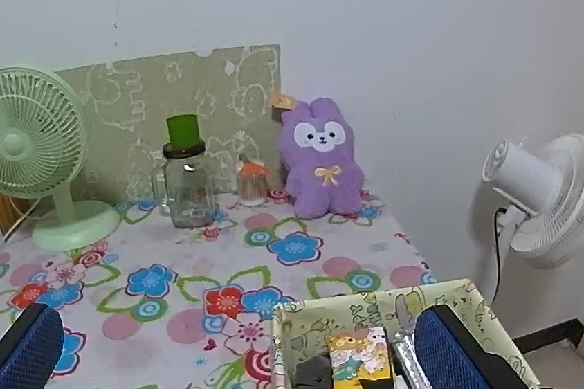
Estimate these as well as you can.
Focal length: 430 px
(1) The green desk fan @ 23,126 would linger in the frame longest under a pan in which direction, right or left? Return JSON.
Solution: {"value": "left"}
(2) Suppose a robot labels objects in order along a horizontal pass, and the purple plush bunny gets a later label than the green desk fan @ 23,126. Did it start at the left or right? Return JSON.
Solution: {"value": "left"}
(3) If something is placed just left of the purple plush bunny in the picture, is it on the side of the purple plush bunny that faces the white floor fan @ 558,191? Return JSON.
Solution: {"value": "no"}
